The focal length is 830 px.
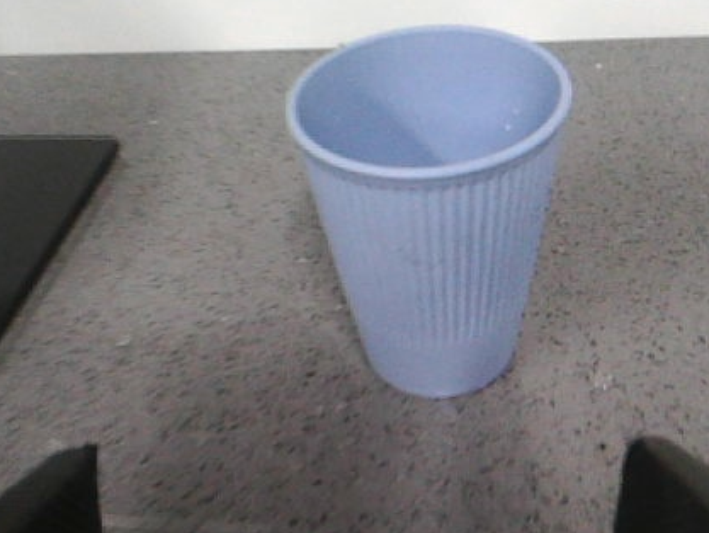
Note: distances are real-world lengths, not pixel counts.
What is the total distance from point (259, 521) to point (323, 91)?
0.446 ft

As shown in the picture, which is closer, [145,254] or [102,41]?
[145,254]

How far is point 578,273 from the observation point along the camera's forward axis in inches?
12.97

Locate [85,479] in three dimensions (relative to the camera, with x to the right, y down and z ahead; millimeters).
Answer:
(-35, 28, 110)

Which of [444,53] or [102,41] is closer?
[444,53]

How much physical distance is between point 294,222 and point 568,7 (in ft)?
0.67

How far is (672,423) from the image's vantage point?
10.72 inches

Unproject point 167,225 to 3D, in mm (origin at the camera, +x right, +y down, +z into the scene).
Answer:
(-86, -19, 385)

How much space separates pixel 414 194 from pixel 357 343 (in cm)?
11.2

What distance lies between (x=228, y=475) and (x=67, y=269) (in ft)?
0.47

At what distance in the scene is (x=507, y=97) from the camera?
26.3 cm

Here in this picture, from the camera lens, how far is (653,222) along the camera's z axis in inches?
13.67

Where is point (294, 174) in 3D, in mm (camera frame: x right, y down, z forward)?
(-29, -44, 403)

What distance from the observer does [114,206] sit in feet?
1.31

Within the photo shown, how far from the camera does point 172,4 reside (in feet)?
1.63

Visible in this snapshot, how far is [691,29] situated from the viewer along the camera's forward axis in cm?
45.2

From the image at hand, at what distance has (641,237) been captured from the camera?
1.121 ft

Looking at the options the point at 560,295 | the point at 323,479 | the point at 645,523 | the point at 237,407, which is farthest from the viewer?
the point at 560,295

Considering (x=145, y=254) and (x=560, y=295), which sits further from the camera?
(x=145, y=254)

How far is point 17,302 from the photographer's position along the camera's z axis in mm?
348

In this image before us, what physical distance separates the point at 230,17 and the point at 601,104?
22.3 centimetres

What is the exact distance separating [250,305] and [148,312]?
42 mm

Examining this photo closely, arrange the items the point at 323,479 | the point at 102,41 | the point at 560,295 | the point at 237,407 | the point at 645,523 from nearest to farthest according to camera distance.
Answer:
the point at 645,523
the point at 323,479
the point at 237,407
the point at 560,295
the point at 102,41
